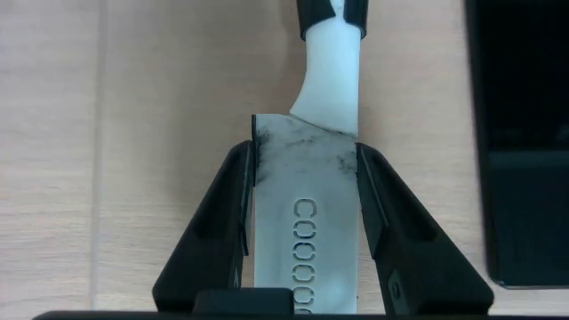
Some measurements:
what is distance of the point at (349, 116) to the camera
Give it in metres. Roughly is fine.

0.12 metres

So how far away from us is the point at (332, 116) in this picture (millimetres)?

125 millimetres

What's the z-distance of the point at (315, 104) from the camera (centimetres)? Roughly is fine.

13 centimetres

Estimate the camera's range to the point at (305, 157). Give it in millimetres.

122 millimetres

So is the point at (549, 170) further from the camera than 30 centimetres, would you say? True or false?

False

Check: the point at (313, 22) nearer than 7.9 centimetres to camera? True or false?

False

